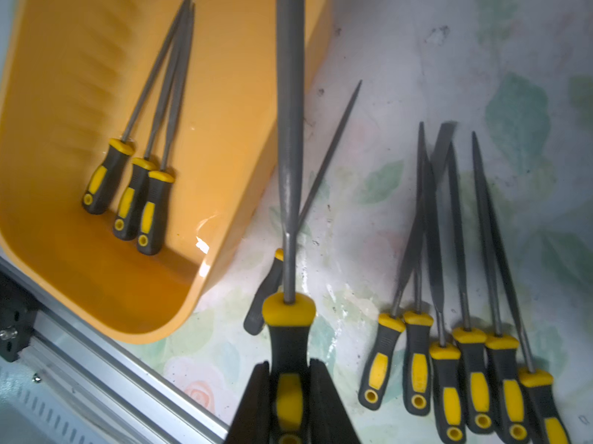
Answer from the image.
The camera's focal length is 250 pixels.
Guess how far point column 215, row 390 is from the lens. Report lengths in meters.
0.201
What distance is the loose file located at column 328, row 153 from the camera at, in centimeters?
17.2
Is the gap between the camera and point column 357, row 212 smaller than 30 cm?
yes
